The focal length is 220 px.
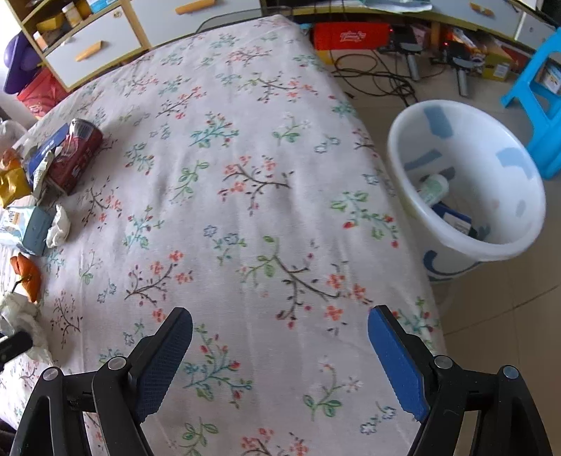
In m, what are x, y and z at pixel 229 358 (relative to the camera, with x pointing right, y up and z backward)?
(-0.032, -0.083, -0.144)

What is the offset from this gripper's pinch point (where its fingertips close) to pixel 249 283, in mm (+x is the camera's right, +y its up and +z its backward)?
(-21, 2, -34)

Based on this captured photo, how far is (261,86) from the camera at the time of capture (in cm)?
21.1

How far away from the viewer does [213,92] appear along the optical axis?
0.727 ft

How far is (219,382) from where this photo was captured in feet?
0.453

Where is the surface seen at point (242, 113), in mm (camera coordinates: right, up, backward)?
(-33, 113, -205)

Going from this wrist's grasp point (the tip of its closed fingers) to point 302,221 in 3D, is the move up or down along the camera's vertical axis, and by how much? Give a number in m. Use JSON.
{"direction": "up", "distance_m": 0.045}

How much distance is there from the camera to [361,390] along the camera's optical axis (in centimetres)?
12.6

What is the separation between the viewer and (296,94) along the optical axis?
0.656ft

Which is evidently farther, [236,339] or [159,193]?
[159,193]

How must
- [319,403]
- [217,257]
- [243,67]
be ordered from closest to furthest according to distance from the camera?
[319,403], [217,257], [243,67]

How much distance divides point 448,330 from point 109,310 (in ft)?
1.730

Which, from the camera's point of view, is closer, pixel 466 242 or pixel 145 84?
pixel 466 242

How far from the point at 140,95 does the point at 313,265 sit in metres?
0.314

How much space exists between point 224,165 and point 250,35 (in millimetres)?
222

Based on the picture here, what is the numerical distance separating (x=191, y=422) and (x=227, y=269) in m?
0.121

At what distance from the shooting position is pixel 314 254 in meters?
0.161

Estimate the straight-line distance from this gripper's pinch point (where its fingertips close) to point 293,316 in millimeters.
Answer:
30

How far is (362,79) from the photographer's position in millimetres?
609

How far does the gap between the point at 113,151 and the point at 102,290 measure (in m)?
0.173

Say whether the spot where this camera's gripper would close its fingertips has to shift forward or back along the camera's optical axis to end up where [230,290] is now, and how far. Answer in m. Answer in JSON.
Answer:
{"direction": "forward", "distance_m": 0.033}

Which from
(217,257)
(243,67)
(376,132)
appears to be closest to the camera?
(217,257)

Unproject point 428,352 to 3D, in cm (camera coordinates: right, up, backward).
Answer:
(5.4, -4.3, -6.7)

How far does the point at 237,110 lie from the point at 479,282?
0.542 meters

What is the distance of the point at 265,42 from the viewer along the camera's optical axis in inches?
9.40

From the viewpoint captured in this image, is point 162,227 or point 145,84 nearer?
point 162,227

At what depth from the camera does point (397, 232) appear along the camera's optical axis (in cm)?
15.2
